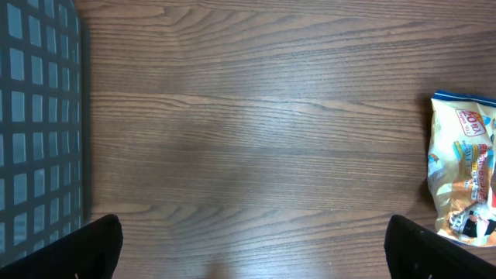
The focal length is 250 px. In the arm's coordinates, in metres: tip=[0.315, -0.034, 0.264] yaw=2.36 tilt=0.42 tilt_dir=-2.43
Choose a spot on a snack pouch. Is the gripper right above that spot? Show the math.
Snack pouch: pixel (460, 156)
Where the gripper would land: (241, 156)
Gap right in the picture ≈ 0.307 m
Gap up in the picture ≈ 0.006 m
Picture right, in the arm's axes = (cos(yaw), sin(yaw)) = (cos(2.36), sin(2.36)) = (-0.710, 0.704)
Picture up, in the arm's axes = (-sin(yaw), cos(yaw)) = (-0.704, -0.710)
Move = gap right * picture right + gap up * picture up = 0.307 * (-0.710, 0.704) + 0.006 * (-0.704, -0.710) = (-0.222, 0.212) m
New position = tip + move = (0.315, -0.034) + (-0.222, 0.212) = (0.093, 0.178) m
Length of the move = sqrt((-0.222)^2 + 0.212^2) = 0.307 m
Lined up (within 0.02 m)? 0.307 >= 0.02, so no
